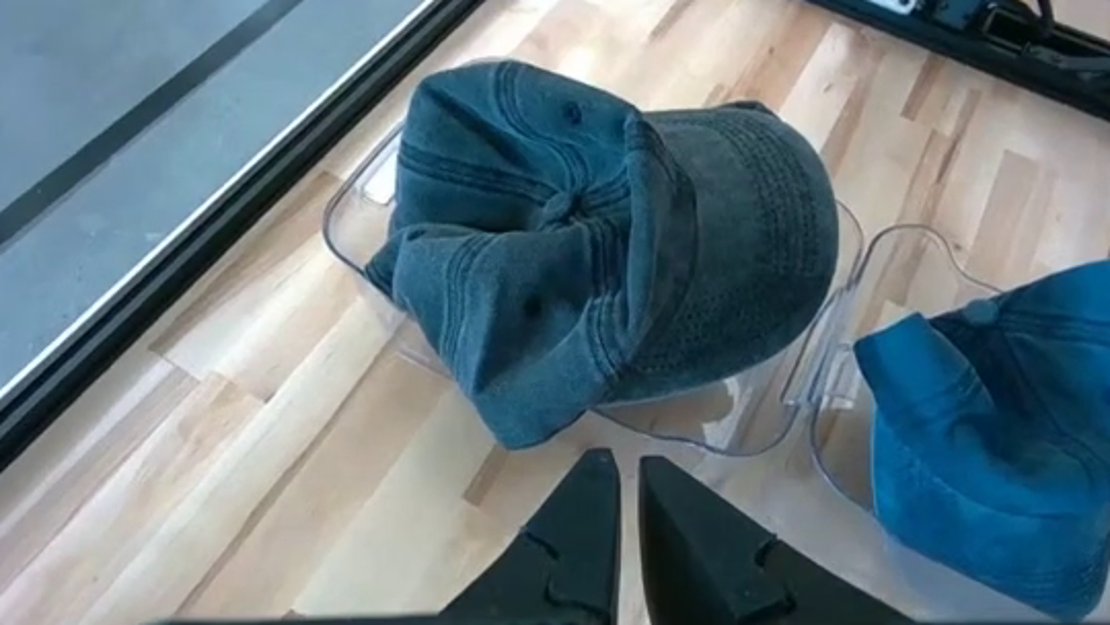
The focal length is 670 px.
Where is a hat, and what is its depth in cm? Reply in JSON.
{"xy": [603, 264], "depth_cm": 27.4}
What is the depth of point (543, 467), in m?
0.39
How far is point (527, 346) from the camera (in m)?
0.27
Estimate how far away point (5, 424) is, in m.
0.36
